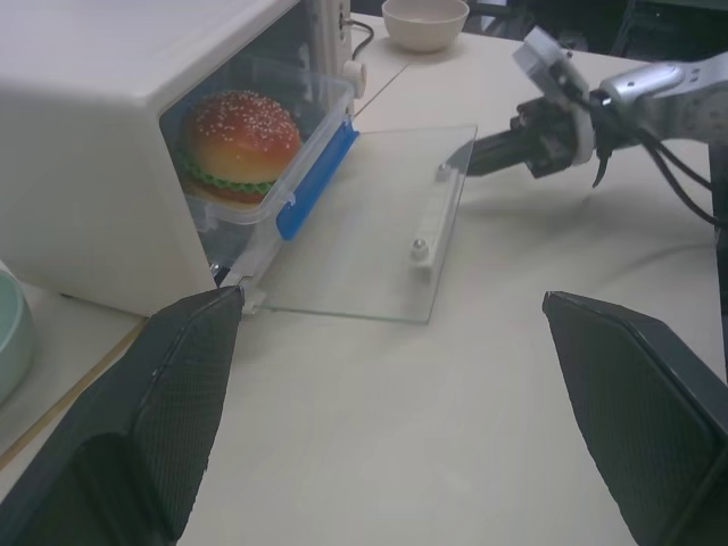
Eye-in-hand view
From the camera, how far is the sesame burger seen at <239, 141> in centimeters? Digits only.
29.6
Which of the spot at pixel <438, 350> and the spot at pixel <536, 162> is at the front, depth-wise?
spot at pixel <438, 350>
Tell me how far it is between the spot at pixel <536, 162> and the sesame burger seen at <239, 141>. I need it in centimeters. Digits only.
23.7
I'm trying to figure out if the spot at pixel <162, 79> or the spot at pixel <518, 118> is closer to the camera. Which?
spot at pixel <162, 79>
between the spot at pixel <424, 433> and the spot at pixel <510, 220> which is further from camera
spot at pixel <510, 220>
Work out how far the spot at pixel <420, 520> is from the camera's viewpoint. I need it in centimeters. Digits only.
23.3
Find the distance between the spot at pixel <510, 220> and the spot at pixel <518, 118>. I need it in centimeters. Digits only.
8.5
